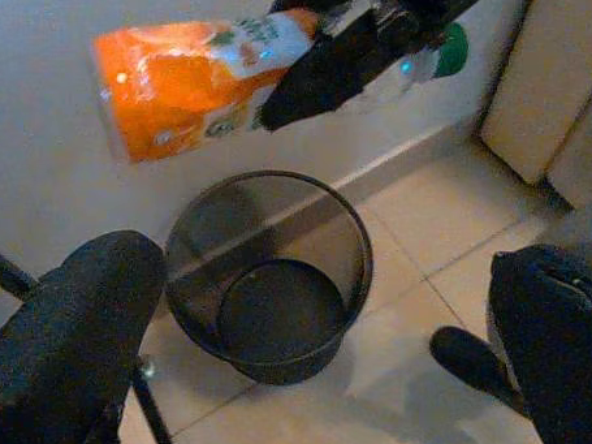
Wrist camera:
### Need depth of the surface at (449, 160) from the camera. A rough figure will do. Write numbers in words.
ninety-five centimetres

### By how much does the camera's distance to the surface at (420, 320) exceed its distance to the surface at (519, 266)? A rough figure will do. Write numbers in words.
seventy-five centimetres

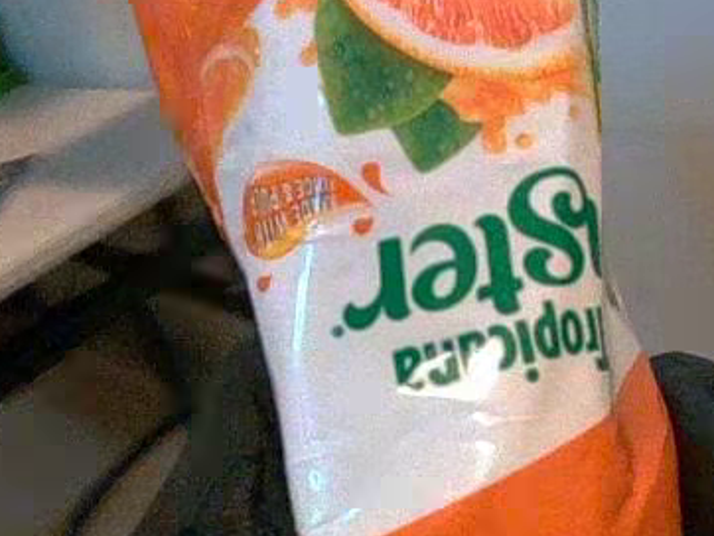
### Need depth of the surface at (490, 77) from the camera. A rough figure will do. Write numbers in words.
seven centimetres

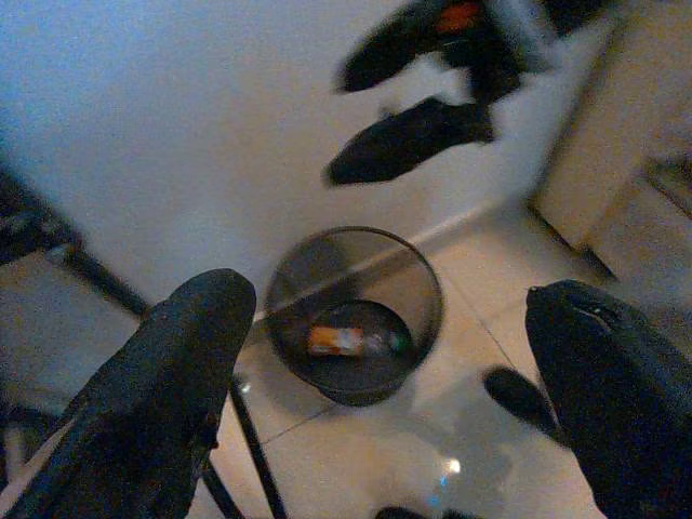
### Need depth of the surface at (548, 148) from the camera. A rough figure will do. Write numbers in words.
eighty-five centimetres

